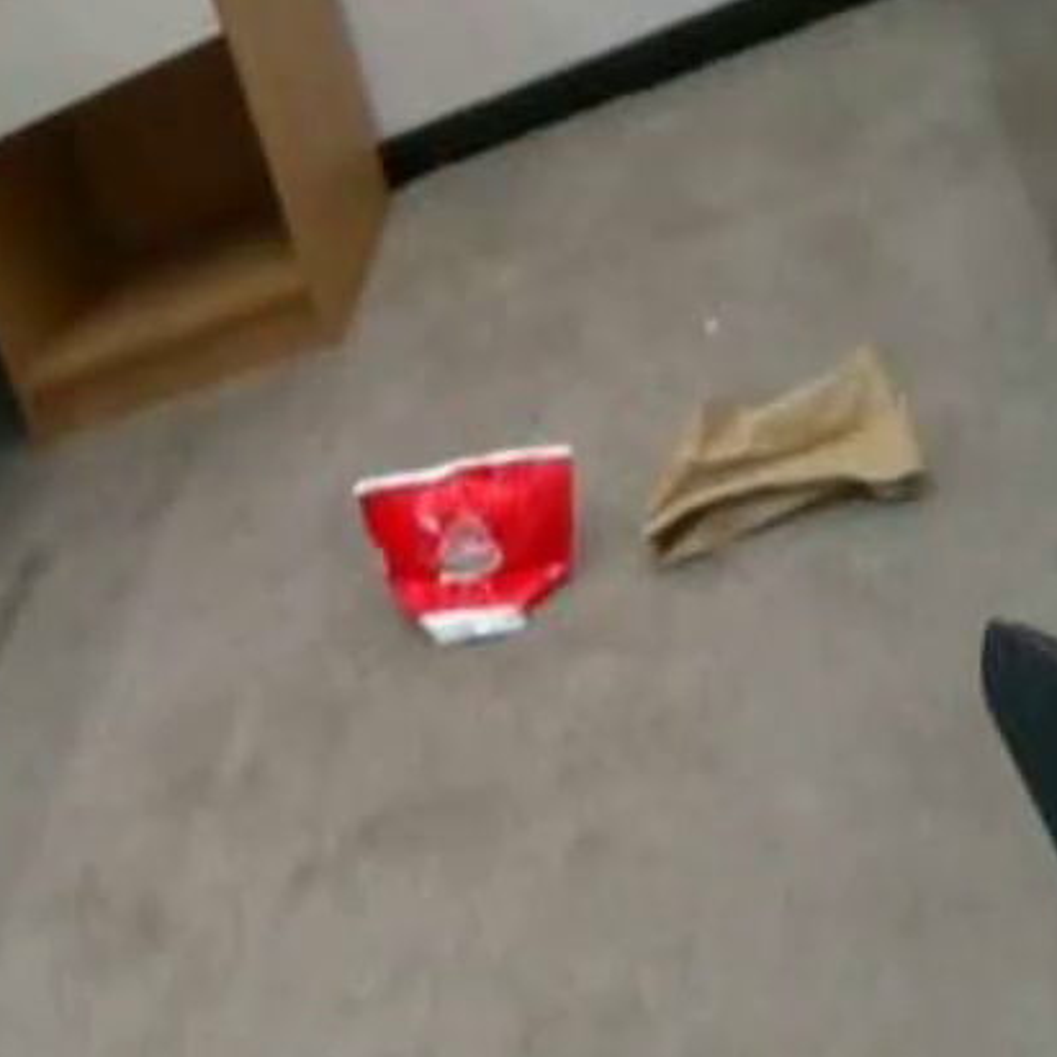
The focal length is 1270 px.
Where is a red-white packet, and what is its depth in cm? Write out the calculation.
Position in the image: (474, 533)
Endpoints: (386, 566), (572, 529)
Apparent size = sqrt((572 - 386)^2 + (566 - 529)^2) = 190 px
Physical size: about 14.1 cm
Depth = focal length * physical size / apparent size = 1270 * 14.1 / 190 = 94.2 cm
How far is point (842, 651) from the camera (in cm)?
76.3
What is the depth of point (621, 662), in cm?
83.7
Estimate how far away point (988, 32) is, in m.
1.249
